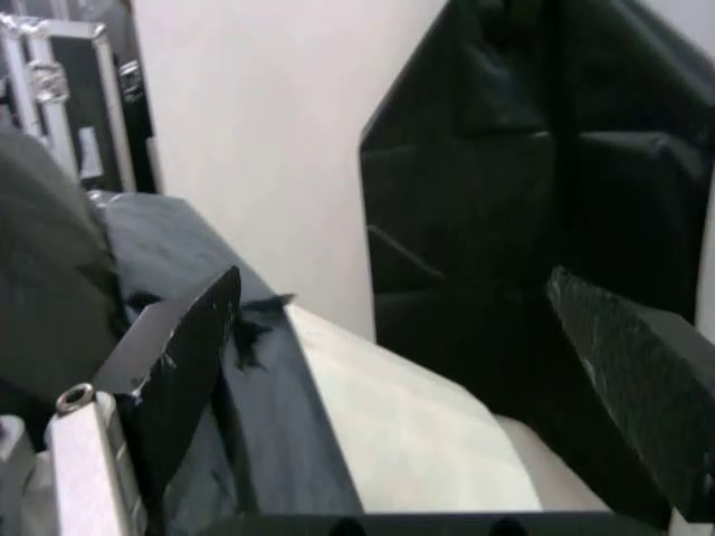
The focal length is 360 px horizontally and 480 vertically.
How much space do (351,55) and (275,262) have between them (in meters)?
0.29

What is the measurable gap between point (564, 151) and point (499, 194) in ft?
0.21

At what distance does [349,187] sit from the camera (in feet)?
1.60

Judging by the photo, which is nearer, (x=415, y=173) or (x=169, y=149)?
(x=415, y=173)

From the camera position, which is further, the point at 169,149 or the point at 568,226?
the point at 169,149

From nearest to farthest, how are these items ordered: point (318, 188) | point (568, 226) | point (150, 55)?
1. point (568, 226)
2. point (318, 188)
3. point (150, 55)

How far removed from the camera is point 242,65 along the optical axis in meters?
0.57

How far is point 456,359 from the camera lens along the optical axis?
0.42m

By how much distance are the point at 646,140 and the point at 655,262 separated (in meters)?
0.06

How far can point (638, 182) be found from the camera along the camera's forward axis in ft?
0.83

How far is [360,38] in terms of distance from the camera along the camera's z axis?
430mm

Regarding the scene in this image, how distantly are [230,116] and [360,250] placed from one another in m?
0.30

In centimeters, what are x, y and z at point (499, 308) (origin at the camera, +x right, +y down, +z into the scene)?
(15.5, 2.8, 38.1)

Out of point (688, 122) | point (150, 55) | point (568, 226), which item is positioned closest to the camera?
point (688, 122)

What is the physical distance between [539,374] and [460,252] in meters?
0.12

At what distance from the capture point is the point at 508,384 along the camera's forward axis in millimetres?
397

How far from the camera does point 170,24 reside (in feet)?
2.21

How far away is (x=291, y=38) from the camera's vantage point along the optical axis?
19.55 inches

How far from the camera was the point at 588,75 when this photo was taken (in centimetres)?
26.9

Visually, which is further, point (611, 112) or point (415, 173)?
point (415, 173)

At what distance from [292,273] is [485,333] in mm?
323

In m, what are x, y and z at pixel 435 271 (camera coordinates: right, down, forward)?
(0.091, -0.001, 0.403)

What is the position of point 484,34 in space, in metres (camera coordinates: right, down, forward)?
(0.117, -0.159, 0.319)
